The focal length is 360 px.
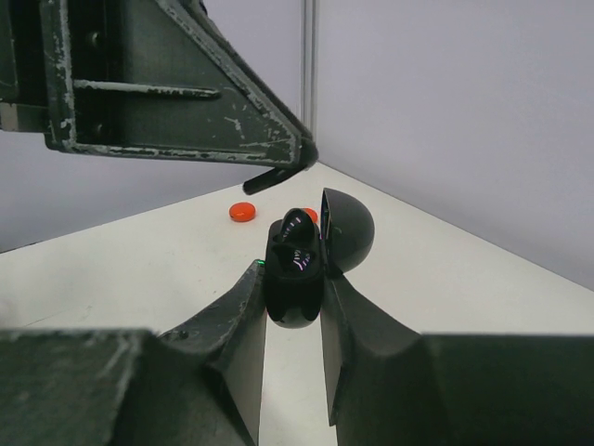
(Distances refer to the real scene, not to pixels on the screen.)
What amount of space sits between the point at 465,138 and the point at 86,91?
0.617 meters

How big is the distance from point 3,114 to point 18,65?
0.67 inches

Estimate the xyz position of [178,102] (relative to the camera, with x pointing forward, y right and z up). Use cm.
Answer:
(12.8, -4.3, 4.4)

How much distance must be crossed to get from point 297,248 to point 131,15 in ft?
0.326

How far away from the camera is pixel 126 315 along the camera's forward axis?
463 mm

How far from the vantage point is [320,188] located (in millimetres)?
790

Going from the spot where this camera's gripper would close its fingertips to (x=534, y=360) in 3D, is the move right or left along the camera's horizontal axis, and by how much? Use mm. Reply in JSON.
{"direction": "right", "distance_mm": 23}

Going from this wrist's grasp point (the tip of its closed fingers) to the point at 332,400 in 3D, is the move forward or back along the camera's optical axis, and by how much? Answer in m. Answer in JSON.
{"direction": "back", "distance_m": 0.054}

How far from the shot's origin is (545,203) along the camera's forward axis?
1.787 feet

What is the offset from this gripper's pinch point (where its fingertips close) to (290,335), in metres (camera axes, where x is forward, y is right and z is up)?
(0.287, -0.009, -0.116)

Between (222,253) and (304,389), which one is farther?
(222,253)

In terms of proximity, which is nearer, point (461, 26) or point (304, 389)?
point (304, 389)

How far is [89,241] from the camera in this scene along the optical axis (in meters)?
0.610

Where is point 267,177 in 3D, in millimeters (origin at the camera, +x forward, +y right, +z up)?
(144, -12, 19)

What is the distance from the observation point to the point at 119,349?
3.4 centimetres

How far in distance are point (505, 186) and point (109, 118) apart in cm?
61.0

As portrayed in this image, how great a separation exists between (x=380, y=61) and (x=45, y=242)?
0.692 metres

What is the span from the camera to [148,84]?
127 mm

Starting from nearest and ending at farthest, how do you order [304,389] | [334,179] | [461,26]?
[304,389] → [461,26] → [334,179]

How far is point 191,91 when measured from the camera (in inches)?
4.91

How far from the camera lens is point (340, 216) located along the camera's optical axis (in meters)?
0.122

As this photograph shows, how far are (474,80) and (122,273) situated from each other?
2.046ft

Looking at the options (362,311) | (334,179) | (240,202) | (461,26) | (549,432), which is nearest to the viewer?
(549,432)

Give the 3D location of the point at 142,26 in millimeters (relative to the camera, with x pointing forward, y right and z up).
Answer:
(124, -54, 69)

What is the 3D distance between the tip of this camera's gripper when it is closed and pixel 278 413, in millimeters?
263

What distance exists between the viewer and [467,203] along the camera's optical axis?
25.57 inches
